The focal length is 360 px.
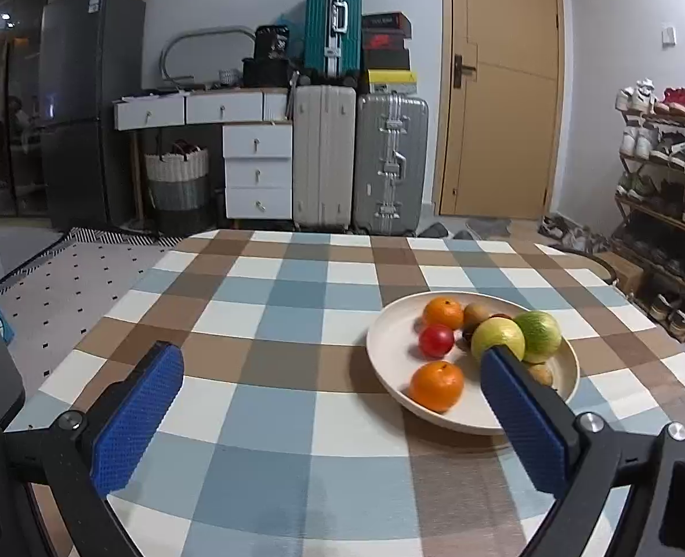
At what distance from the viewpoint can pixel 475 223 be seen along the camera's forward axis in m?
2.248

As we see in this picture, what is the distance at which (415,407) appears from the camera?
23.2cm

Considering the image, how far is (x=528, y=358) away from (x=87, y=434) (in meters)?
0.328

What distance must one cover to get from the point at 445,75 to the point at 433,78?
8.5 centimetres

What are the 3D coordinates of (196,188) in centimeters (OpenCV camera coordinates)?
(-76.6, -46.2, 171.8)

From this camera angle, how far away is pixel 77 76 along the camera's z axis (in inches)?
51.27

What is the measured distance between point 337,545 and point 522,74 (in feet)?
8.659

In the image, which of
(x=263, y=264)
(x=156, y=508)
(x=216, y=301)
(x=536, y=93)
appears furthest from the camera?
(x=536, y=93)

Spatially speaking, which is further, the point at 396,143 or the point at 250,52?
the point at 250,52

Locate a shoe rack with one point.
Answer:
(677, 201)

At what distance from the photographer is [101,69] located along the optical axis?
132.5cm

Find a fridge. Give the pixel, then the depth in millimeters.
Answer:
(91, 109), 1405 millimeters

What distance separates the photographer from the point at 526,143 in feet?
7.060

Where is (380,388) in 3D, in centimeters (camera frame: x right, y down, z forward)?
(3.2, 9.1, 28.6)

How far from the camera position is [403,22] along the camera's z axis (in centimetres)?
152.4

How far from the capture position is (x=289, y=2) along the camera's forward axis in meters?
1.659

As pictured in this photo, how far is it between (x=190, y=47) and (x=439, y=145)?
172.9 centimetres

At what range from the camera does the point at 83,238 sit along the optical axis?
5.377ft

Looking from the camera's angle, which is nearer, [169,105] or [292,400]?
[292,400]
